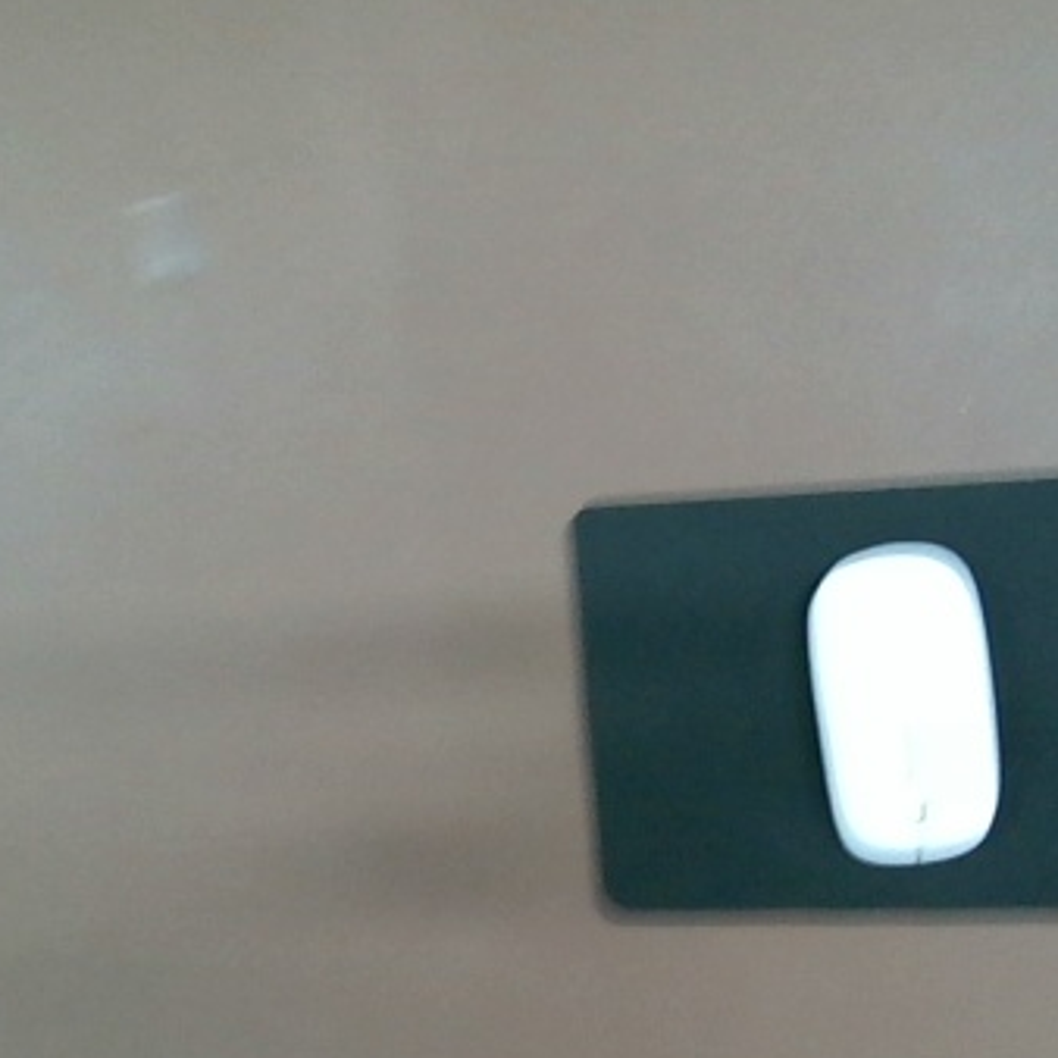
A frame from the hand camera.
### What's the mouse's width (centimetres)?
about 6.0cm

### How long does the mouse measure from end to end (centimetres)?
about 11.5cm

